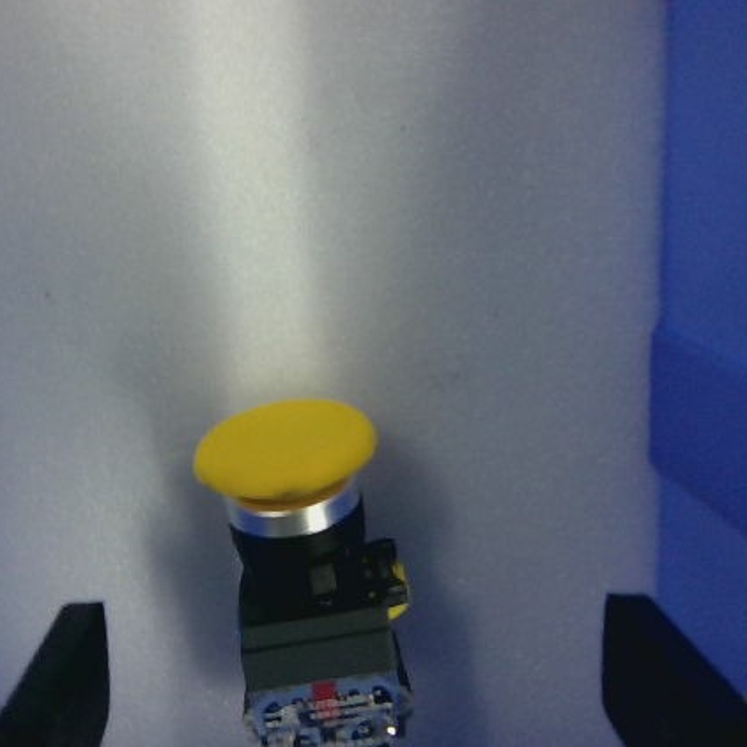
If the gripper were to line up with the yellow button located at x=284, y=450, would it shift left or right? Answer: Left
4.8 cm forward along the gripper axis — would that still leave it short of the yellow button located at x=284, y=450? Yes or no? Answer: No
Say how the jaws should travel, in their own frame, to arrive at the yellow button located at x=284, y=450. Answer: 1.3 cm left, 2.8 cm up, 2.0 cm forward
